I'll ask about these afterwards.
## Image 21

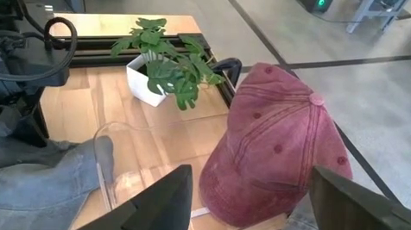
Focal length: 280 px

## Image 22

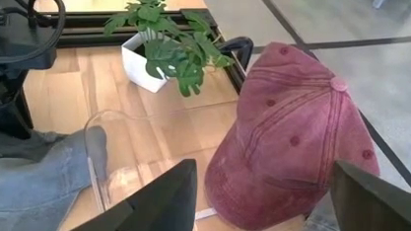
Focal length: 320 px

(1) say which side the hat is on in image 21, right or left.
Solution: right
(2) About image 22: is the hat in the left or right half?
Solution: right
